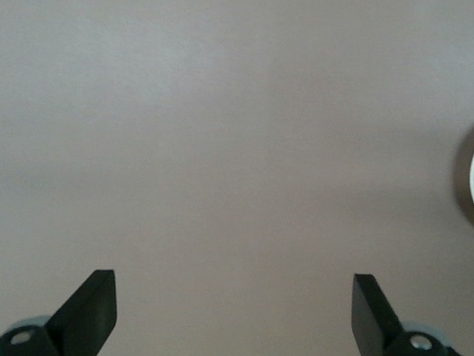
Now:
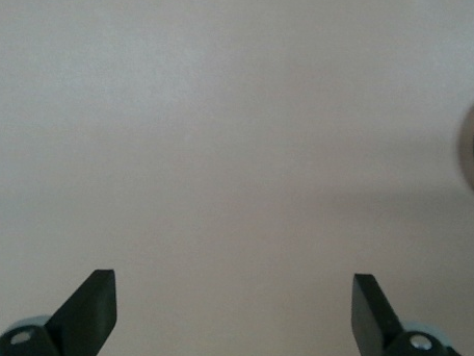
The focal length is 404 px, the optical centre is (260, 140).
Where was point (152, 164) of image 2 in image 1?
[124, 169]
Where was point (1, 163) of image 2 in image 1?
out of view
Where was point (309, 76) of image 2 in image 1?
[296, 85]
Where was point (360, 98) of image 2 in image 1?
[349, 112]
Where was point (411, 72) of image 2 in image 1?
[407, 87]
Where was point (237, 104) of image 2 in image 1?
[217, 110]
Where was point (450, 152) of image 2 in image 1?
[444, 176]
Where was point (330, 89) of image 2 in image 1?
[317, 100]
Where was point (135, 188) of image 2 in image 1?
[106, 193]
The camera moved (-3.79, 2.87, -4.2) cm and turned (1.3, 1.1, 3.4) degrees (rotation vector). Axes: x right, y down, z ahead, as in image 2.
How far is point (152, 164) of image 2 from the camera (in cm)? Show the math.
In image 1: (124, 169)
Lens distortion: small
Without the rotation = (124, 169) rotated by (-1.3, -1.1, -3.4) degrees = (117, 187)
Shift in x = 117 - 152 = -35 px
Pixels from centre = 117 - 260 = -143 px
Depth = (focal length * move right - pixels from centre * move ahead) / shift = (404 * (-3.79) - (-143) * (-4.2)) / (-35) = (-1531.16 - 600.6) / (-35) = -2131.76 / (-35) = 60.9 cm
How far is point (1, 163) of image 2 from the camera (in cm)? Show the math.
In image 1: out of view, so can't triangulate
Estimated depth ≈ 62.0 cm
